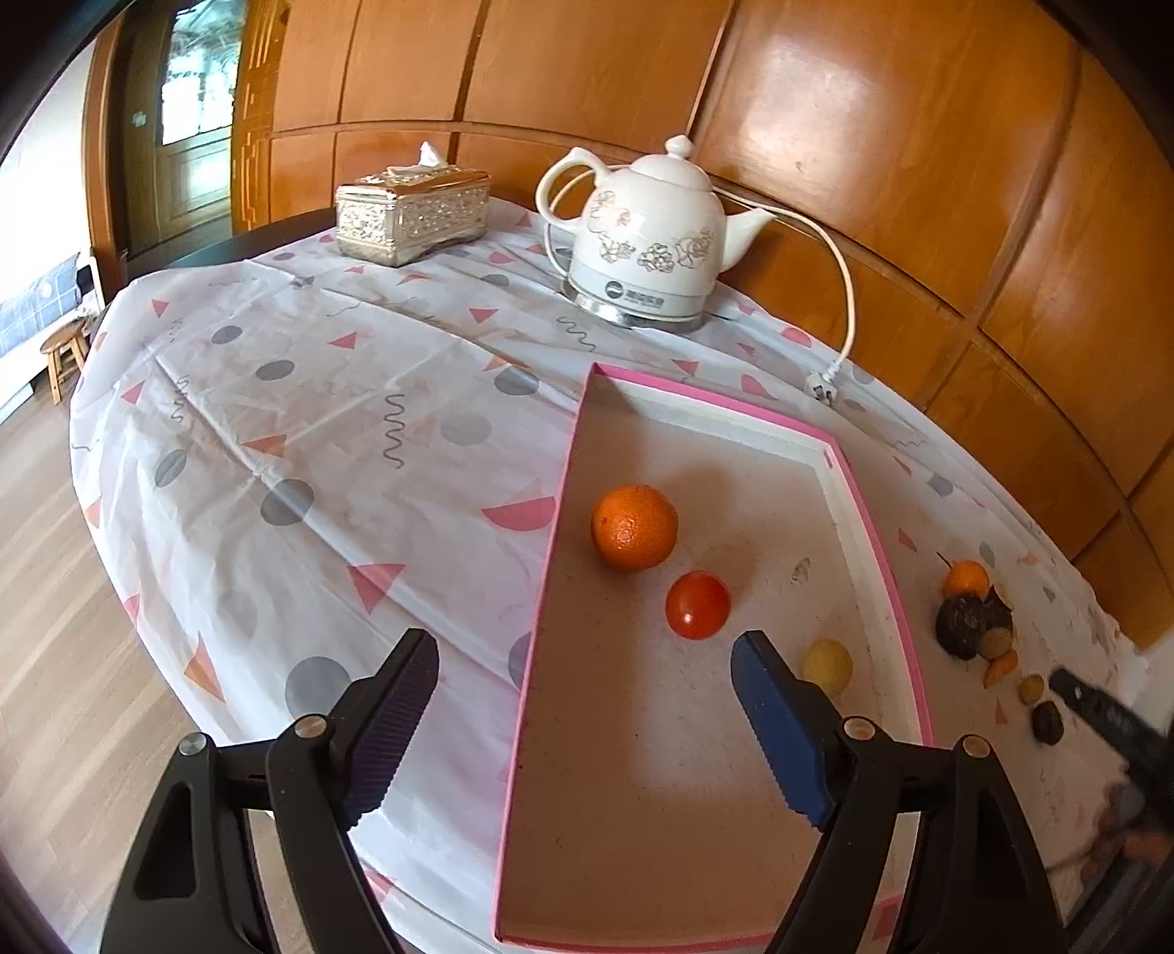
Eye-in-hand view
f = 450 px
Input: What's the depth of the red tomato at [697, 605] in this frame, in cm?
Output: In camera coordinates, the red tomato at [697, 605] has a depth of 17.9 cm.
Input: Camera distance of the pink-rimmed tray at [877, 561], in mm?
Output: From the lens, the pink-rimmed tray at [877, 561] is about 221 mm away.
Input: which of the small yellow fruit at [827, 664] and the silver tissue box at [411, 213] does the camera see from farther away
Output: Seen from the camera, of the small yellow fruit at [827, 664] and the silver tissue box at [411, 213] the further one is the silver tissue box.
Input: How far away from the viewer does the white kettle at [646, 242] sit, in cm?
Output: Measured from the camera, the white kettle at [646, 242] is 34.3 cm away.
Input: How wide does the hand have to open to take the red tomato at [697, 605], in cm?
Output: The true width of the red tomato at [697, 605] is 2.9 cm.
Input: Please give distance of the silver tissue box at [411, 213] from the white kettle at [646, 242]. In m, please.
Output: The straight-line distance between the silver tissue box at [411, 213] and the white kettle at [646, 242] is 0.260 m.
